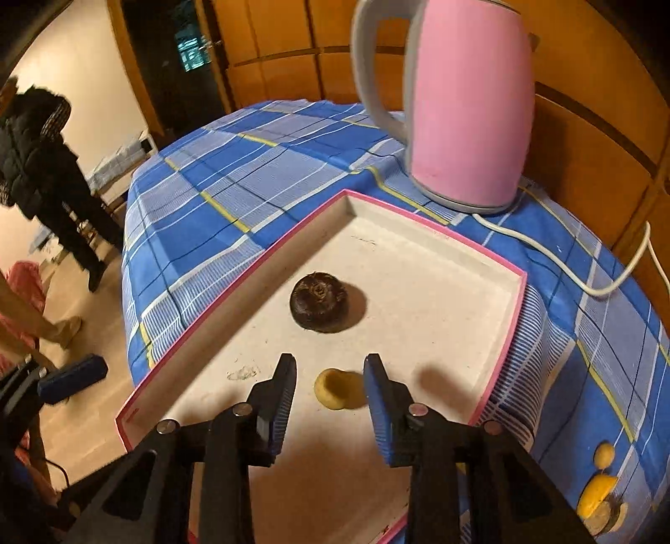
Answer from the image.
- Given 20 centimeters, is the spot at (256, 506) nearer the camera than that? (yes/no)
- Yes
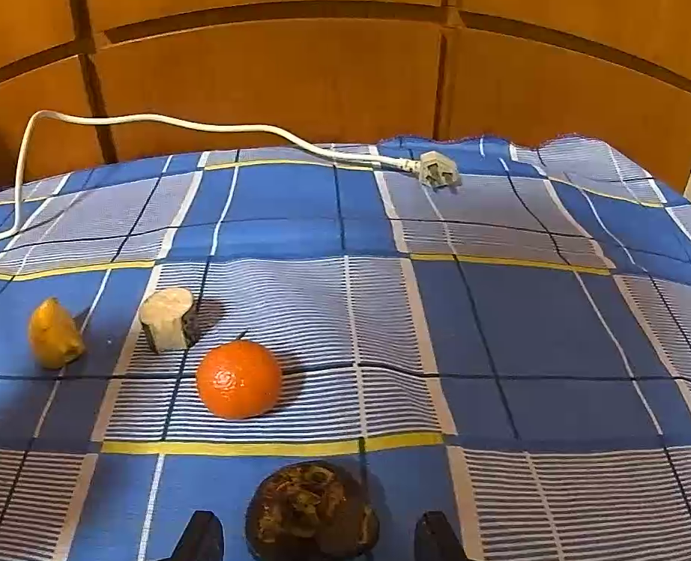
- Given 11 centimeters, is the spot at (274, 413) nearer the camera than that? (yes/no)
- No
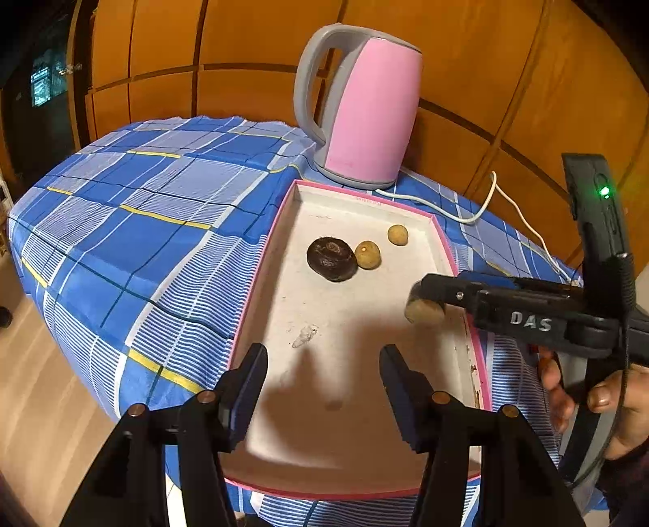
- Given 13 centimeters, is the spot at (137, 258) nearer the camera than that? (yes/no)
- No
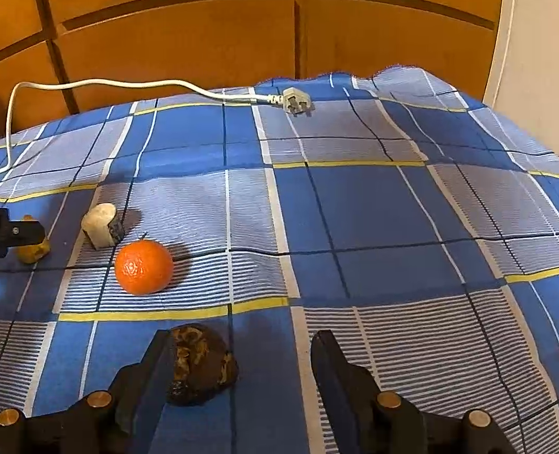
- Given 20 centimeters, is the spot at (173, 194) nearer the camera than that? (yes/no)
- No
